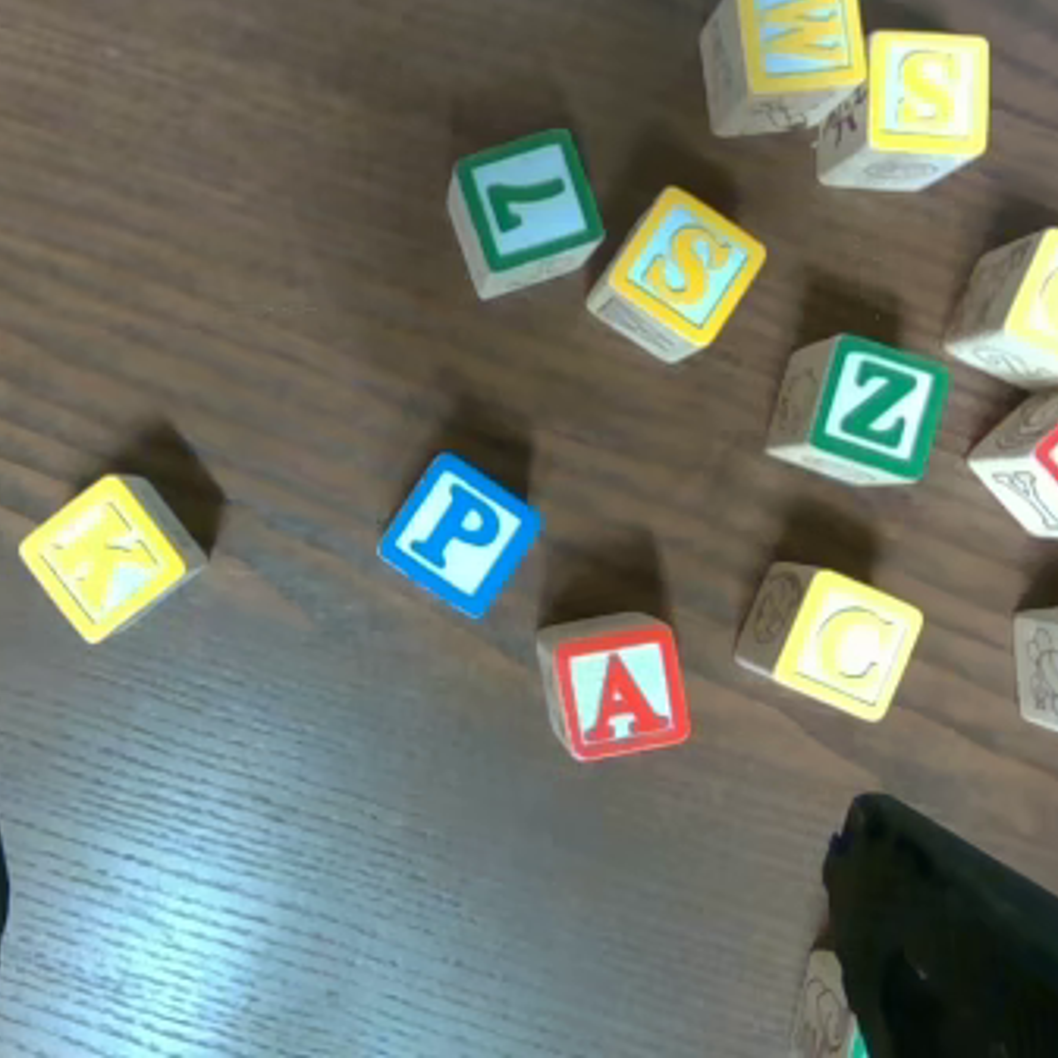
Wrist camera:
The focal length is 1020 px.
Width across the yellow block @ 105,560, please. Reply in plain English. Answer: 3.1 centimeters or so.
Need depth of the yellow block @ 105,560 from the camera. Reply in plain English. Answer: It's about 24.3 centimeters away.
